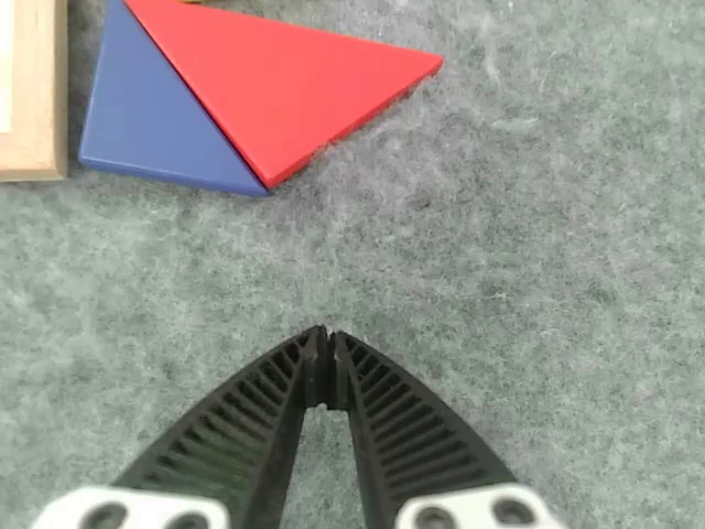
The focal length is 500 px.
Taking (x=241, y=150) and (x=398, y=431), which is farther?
(x=241, y=150)

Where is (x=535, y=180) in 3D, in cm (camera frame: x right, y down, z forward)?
(6.2, -2.5, 16.3)

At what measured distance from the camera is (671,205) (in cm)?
17.0

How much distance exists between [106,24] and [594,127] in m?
0.154

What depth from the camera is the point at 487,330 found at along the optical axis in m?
0.153

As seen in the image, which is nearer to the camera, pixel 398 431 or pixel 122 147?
pixel 398 431

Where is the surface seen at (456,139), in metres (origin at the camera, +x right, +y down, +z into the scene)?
(0.035, -0.038, 0.160)

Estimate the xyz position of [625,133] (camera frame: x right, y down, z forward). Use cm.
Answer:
(9.5, -4.2, 17.1)

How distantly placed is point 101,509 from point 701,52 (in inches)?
8.90

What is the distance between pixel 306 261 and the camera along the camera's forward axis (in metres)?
0.146

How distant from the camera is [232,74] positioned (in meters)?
0.140

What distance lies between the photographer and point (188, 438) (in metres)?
0.090

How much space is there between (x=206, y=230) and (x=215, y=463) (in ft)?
0.240

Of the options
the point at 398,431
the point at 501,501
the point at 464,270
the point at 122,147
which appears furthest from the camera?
the point at 464,270

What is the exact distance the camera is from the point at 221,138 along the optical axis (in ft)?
0.453

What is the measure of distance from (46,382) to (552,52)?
183 millimetres

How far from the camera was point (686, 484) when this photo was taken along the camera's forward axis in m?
0.158

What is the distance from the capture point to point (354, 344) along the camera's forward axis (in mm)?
124

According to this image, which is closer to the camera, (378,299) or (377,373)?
(377,373)

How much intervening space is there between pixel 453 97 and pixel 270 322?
92 millimetres

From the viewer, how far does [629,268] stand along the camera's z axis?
0.165 meters

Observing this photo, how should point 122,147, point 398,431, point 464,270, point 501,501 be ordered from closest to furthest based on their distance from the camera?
point 501,501, point 398,431, point 122,147, point 464,270

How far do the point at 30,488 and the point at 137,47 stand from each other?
118mm
